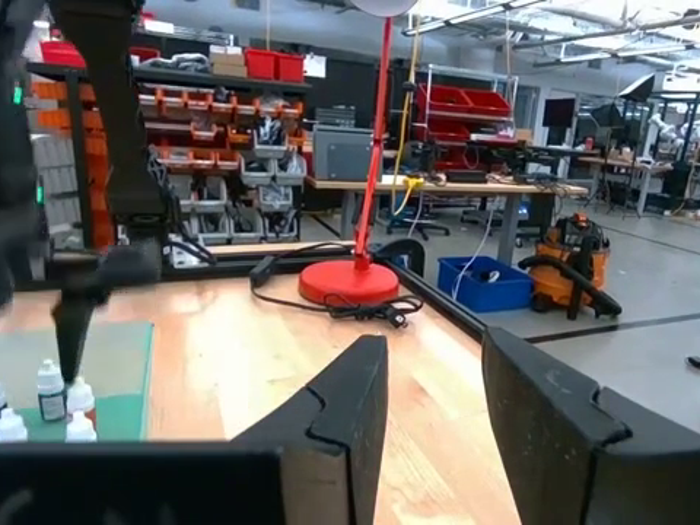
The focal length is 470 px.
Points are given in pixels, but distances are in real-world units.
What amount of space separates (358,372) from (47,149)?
283.3 cm

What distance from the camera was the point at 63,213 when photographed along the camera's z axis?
8.338 ft

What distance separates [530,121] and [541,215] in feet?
6.846

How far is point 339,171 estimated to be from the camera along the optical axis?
2.294 metres

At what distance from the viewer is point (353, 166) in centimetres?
230.9

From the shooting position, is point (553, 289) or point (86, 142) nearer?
point (86, 142)

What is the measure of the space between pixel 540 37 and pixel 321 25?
97.28 inches

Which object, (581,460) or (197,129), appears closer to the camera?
(581,460)

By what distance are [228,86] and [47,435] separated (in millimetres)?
2026

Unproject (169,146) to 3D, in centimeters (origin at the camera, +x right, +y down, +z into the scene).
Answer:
(-82.0, -53.3, 223.9)

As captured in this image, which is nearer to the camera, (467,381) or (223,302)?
(467,381)

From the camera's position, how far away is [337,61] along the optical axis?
4.326 m

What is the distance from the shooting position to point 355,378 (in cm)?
7.7

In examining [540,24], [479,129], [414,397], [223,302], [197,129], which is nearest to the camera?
[414,397]

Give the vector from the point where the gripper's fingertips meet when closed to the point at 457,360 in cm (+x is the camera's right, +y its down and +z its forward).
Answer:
(9.8, 8.8, 40.0)

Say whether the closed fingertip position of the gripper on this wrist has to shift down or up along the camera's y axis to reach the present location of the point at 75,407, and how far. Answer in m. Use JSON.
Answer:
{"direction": "down", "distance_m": 0.087}

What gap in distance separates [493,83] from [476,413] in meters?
5.290

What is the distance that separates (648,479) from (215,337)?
0.530m

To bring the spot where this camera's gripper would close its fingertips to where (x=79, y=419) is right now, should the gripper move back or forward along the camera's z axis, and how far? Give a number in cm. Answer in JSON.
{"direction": "forward", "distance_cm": 21.8}

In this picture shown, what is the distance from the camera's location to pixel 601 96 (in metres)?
5.247

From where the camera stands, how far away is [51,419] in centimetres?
39.1

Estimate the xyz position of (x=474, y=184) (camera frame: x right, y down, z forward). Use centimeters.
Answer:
(71.8, -44.7, 265.2)

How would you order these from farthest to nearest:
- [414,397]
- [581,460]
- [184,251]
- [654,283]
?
1. [654,283]
2. [184,251]
3. [414,397]
4. [581,460]

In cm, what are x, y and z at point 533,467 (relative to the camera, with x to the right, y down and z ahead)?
(3.0, 3.4, 7.5)

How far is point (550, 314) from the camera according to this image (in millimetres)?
2714

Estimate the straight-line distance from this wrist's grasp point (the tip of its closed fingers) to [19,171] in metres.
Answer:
0.281

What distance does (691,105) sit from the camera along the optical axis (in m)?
4.840
